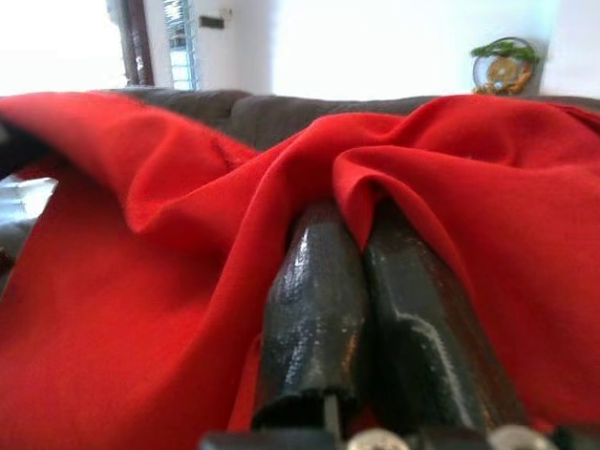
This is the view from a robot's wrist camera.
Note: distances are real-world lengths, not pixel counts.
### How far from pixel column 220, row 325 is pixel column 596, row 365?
2.5 in.

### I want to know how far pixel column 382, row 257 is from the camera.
2.4 in.

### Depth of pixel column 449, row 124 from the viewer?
3.6 in.

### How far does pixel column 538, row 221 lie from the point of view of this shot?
2.8 in.

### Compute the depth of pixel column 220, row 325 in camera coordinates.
2.8 in.

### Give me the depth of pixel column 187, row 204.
3.6 in.

